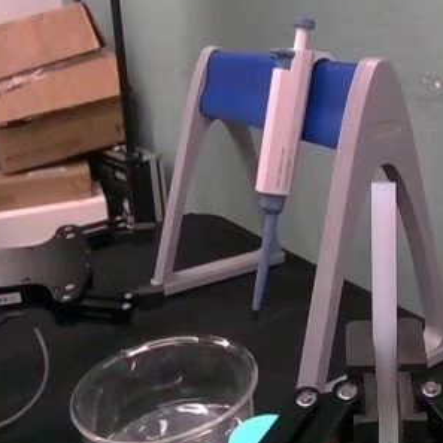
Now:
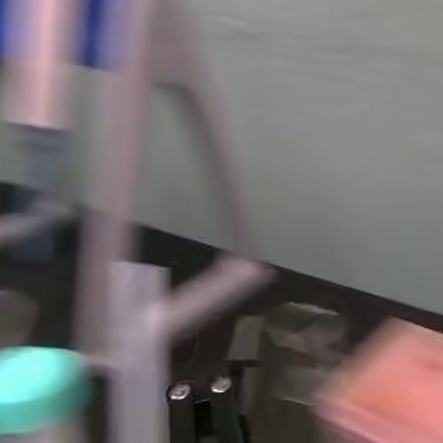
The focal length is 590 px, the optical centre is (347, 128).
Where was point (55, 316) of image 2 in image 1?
[263, 359]
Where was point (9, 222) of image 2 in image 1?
[227, 261]
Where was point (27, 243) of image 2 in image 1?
[241, 283]
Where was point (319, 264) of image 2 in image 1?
out of view
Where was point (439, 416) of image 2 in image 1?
out of view
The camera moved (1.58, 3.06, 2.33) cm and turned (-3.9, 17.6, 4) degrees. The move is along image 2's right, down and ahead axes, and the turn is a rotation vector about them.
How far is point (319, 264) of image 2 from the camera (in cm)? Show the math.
Match in image 1: out of view, so can't triangulate
Estimated depth ~ 88.2 cm
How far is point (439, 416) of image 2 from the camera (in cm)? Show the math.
Match in image 1: out of view, so can't triangulate
Estimated depth ~ 29.0 cm
